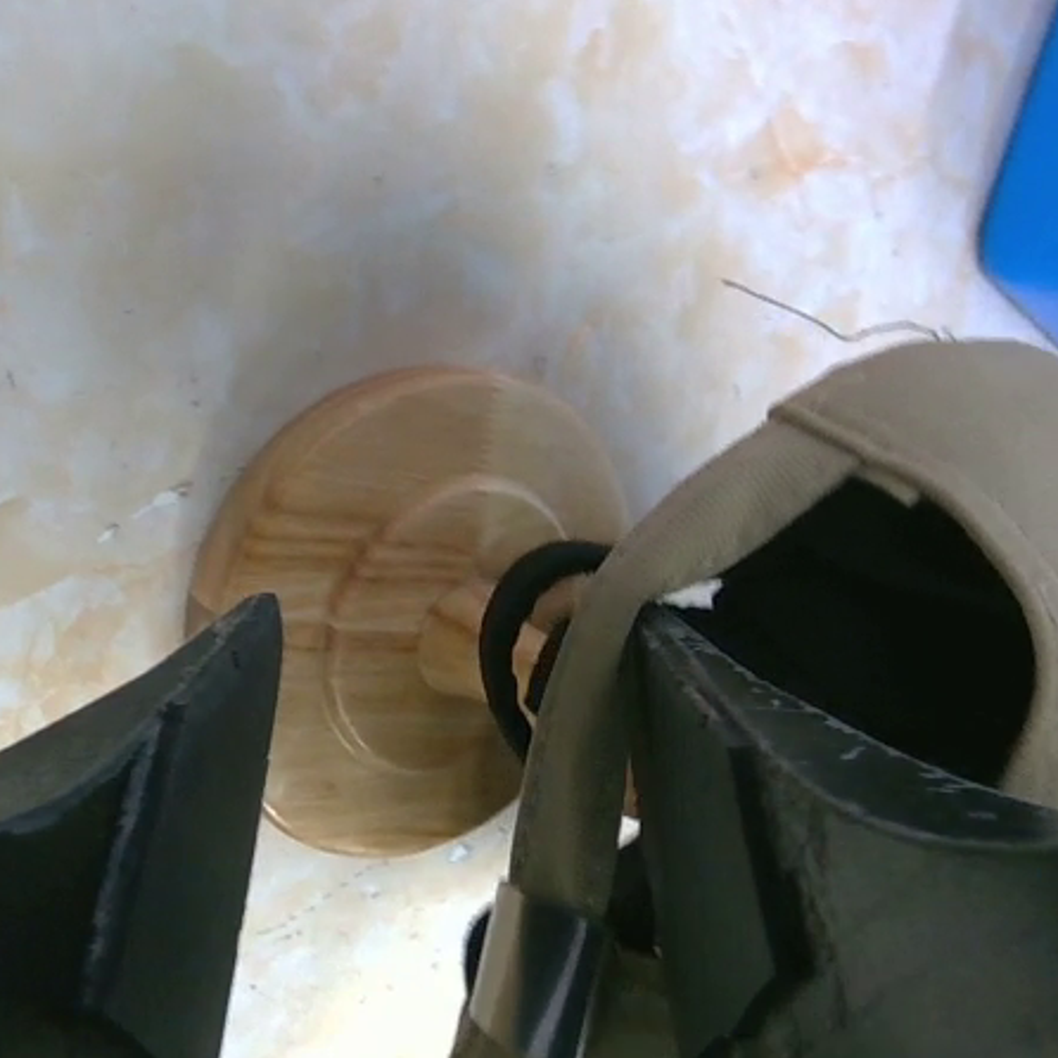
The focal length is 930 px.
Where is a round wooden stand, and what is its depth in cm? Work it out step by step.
Location: (364, 572)
Edge pixels: (290, 836), (478, 372)
Size in pixels = √((478 - 290)² + (836 - 372)²) = 501 px
Physical size ≈ 14.5 cm
Distance from the camera = focal length · physical size / size in pixels = 930 · 14.5 / 501 = 26.9 cm
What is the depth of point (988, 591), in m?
0.144
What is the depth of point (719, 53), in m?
0.323
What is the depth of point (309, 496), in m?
0.245
